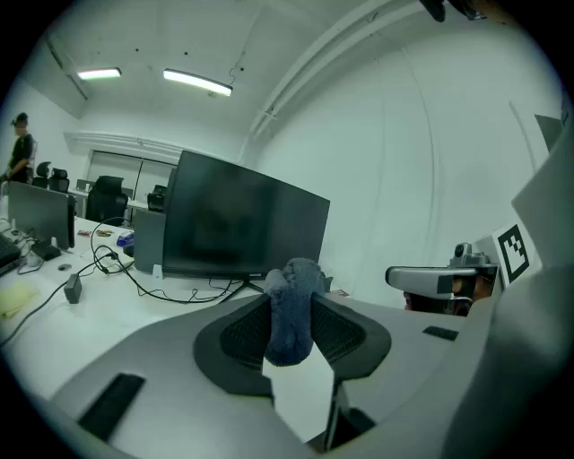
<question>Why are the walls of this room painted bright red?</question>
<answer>The walls are not red; they are white.</answer>
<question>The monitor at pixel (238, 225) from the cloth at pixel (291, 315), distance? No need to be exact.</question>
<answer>Straight line: 37cm.</answer>
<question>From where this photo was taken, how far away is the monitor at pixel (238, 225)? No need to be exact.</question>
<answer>About 42cm.</answer>
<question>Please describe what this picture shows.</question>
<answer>The picture shows a wide-angle view of a white-walled office in which a gripper holds a soft grey-blue item before a desk with monitors and black cables, while a person stands in the background at the left.</answer>
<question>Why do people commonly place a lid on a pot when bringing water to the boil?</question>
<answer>A lid traps heat and steam, which helps the water boil sooner.</answer>
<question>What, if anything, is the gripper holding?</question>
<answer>The gripper is holding a soft, grey-blue item that appears to be a piece of cloth.</answer>
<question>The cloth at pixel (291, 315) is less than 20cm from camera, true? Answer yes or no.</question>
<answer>Yes</answer>
